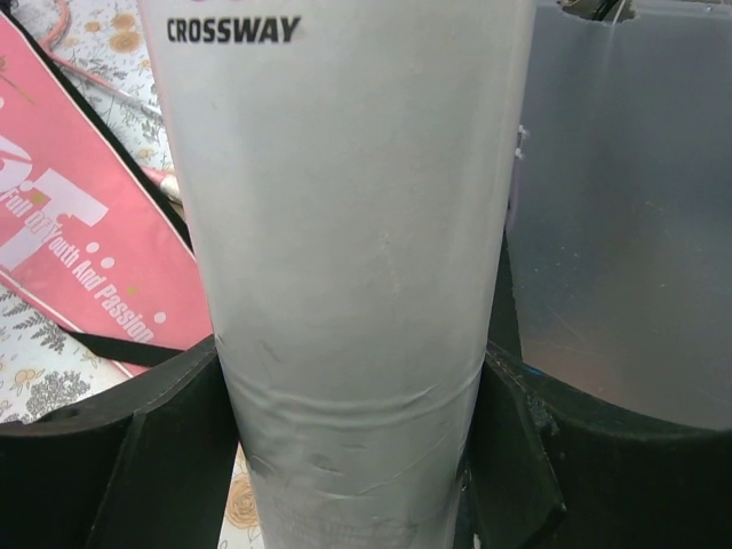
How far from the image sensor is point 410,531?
109 millimetres

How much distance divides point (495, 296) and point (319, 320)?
1.289 feet

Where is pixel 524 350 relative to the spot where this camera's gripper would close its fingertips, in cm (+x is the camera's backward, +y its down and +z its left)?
(-27.2, 5.0, -15.9)

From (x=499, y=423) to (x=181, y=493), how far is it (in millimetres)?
69

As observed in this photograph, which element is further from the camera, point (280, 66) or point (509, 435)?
point (509, 435)

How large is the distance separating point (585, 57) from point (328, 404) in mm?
689

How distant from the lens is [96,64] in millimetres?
553

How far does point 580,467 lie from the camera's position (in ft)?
0.214

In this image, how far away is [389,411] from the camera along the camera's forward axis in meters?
0.089

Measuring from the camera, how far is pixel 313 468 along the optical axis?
3.86 inches

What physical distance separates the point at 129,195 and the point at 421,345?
44.4 cm

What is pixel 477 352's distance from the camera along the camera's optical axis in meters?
0.100

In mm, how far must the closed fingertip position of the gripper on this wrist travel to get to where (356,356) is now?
67

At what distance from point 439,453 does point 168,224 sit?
1.300 feet

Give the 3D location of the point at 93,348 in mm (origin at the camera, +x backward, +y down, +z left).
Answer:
(-383, 60, 227)

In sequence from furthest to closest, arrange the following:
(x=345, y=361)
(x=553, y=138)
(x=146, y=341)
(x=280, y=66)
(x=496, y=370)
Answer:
(x=553, y=138), (x=146, y=341), (x=496, y=370), (x=345, y=361), (x=280, y=66)

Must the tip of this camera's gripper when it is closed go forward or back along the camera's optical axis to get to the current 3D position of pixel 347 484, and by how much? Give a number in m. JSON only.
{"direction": "back", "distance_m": 0.051}

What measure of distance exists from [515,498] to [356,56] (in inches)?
3.45

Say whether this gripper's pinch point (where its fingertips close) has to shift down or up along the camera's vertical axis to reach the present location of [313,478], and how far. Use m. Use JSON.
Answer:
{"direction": "down", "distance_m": 0.027}

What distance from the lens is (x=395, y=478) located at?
3.89 inches

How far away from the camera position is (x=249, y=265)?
3.08 inches

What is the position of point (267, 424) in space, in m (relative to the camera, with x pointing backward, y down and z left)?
(-0.098, 0.032, 0.020)

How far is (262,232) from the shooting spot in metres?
0.074

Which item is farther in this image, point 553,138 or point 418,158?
point 553,138

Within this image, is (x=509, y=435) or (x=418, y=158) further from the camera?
(x=509, y=435)

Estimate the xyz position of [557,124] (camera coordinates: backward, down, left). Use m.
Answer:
(-0.550, -0.191, -0.248)

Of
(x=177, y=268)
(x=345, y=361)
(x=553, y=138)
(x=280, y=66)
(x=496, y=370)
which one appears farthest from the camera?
(x=553, y=138)
